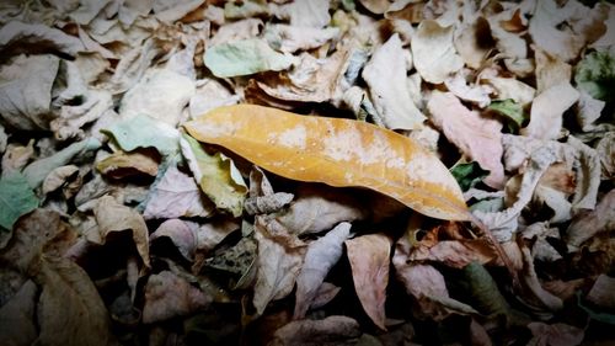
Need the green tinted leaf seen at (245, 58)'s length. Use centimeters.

Roughly 5.0cm.

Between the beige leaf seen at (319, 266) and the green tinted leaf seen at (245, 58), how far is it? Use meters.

Roughly 0.131m.

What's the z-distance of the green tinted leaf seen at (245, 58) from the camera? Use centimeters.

Roughly 34.9cm.

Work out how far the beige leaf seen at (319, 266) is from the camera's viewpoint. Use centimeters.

Roughly 28.7cm.

